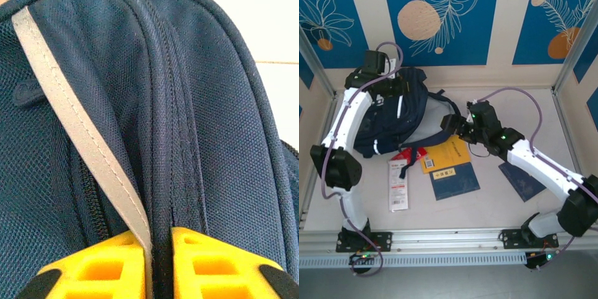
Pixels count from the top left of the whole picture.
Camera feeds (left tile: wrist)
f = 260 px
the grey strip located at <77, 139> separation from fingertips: 47 millimeters.
